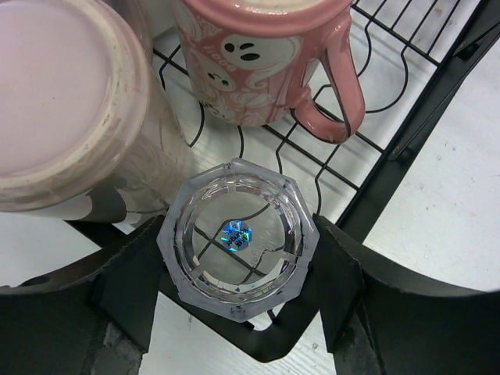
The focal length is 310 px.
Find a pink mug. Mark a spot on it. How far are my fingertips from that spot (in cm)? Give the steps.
Where the fingertips would meet: at (238, 240), depth ≈ 14.8 cm
Pink mug: at (254, 52), depth ≈ 12.7 cm
Forward = object depth - fingertip depth = 12.7 - 14.8 = -2.1 cm
Right of the fingertips ≈ 0.8 cm
Down from the fingertips ≈ -8.2 cm
Straight-line distance = √(forward² + right² + down²) = √((-2.1)² + 0.8² + (-8.2)²) = 8.5 cm
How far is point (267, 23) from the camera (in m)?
0.11
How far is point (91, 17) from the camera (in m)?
0.10
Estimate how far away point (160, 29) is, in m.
0.22
